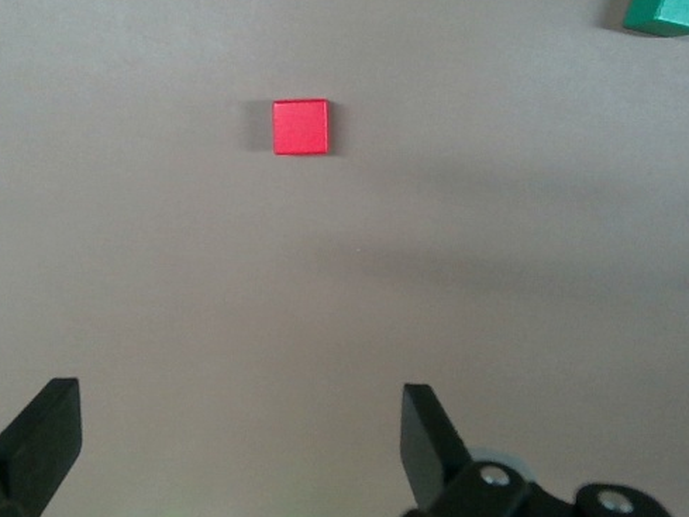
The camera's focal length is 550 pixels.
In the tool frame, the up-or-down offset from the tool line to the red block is 116 millimeters up.
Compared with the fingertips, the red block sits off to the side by 30 millimeters right.
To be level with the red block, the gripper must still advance 348 millimeters.
